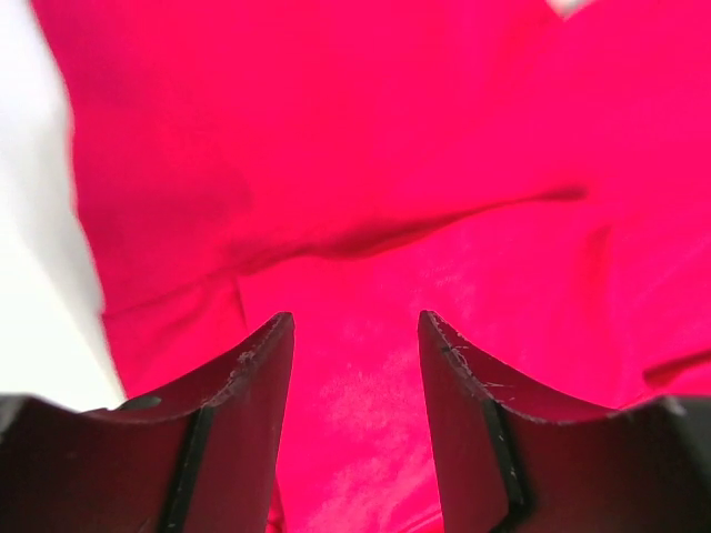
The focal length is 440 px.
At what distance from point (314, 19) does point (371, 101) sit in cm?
3.6

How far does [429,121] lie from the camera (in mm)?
177

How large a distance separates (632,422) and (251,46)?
170 millimetres

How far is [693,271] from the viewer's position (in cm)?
20.4

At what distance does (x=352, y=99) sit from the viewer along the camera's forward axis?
0.566 ft

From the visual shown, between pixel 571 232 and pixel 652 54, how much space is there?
0.250 ft

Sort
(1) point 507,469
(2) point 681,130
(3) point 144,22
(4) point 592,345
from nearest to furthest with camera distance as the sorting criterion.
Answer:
1. (1) point 507,469
2. (3) point 144,22
3. (2) point 681,130
4. (4) point 592,345

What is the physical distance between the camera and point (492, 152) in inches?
7.20

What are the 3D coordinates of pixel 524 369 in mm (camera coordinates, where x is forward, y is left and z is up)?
(212, -82, -50)

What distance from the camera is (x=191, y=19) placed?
0.517 feet

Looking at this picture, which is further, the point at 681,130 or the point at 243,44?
the point at 681,130

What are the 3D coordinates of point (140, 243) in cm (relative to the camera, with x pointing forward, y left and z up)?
(18.1, 9.1, 1.0)

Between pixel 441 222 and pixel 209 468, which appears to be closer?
pixel 209 468

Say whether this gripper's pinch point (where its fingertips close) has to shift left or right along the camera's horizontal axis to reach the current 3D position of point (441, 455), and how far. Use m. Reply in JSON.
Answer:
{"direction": "right", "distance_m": 0.023}

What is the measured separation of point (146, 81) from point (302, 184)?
0.227ft

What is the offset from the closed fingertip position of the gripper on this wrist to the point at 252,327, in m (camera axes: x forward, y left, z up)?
(0.044, 0.045, -0.009)

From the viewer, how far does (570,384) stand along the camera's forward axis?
8.61 inches

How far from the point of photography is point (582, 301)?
20.3 centimetres

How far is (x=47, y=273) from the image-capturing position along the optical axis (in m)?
0.18

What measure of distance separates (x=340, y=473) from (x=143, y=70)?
0.673ft

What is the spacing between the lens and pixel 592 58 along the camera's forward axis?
0.17m

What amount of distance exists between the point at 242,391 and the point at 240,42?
135 millimetres

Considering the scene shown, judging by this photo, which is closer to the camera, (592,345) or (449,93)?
(449,93)

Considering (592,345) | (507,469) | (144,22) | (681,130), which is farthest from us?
(592,345)

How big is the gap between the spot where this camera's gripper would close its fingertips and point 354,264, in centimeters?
4.7

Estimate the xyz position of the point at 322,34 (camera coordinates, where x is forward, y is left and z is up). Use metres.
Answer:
(0.164, 0.013, 0.088)

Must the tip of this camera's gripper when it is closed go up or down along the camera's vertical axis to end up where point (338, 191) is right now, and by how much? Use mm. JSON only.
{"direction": "up", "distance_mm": 50}
